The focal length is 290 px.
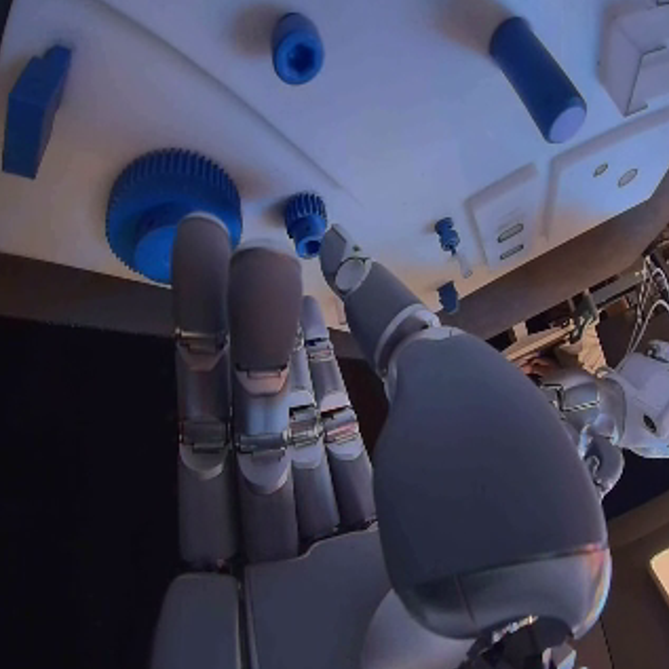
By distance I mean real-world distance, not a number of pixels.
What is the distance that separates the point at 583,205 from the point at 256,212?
264 millimetres

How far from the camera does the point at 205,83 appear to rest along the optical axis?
0.078 meters

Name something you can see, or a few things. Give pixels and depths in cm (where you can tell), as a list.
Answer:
- large blue gear [148,205]: 9.6 cm
- small blue gear [302,216]: 13.4 cm
- blue cylinder [537,79]: 5.9 cm
- blue block [32,108]

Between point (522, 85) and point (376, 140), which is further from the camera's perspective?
point (376, 140)

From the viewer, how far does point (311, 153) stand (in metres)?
0.108

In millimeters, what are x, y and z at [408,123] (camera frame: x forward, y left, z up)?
(104, -27, 70)

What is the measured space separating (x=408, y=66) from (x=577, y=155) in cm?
14.6

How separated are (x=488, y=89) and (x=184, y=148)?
0.120 metres

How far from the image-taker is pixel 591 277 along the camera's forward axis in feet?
1.424

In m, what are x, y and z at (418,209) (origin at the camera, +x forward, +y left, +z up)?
(0.167, -0.051, 0.063)

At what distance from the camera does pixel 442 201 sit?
0.542 ft

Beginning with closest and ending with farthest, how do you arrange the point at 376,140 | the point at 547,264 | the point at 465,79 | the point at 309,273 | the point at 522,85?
the point at 522,85
the point at 465,79
the point at 376,140
the point at 309,273
the point at 547,264

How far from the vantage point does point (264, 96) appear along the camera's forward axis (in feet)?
0.262

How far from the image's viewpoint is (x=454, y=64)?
0.261 ft

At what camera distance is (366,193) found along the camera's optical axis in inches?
5.57

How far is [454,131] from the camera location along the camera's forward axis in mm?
112

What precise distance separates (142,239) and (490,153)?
0.170 metres

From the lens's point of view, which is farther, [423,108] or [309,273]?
[309,273]
